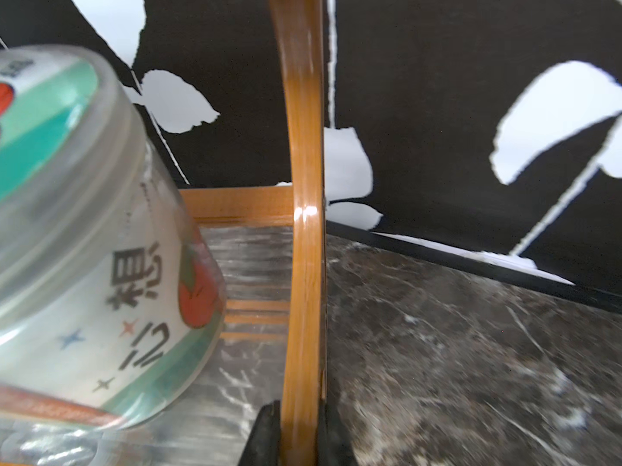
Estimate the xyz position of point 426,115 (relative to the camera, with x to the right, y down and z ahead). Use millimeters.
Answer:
(93, -89, 250)

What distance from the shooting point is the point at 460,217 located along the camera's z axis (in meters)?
0.309

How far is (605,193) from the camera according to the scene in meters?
0.242

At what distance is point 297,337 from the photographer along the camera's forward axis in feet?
0.300

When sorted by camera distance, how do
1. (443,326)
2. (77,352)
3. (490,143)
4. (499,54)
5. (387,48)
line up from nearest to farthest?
1. (77,352)
2. (499,54)
3. (387,48)
4. (490,143)
5. (443,326)

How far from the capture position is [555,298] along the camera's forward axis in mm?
282

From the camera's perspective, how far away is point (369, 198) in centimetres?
33.6

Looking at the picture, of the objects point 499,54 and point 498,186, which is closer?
point 499,54

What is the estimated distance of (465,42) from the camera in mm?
207

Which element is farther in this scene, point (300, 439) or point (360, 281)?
point (360, 281)

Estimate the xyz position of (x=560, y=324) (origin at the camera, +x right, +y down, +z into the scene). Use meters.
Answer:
(0.219, 0.076, 0.267)

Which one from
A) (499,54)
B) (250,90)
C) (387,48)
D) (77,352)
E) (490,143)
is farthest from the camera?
(250,90)

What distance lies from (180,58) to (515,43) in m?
0.283

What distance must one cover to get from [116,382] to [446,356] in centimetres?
25.5

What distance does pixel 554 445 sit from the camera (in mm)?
214

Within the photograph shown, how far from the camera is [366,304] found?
288mm

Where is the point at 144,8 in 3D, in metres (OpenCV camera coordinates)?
(-0.155, -0.193, 0.270)

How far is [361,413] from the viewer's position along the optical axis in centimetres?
23.1

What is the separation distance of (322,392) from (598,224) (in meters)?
0.294

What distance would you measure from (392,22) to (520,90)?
9.8 cm

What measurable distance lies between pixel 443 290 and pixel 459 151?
0.399 ft

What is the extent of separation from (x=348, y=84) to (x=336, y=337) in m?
0.209

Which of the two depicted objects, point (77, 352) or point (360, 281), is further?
point (360, 281)
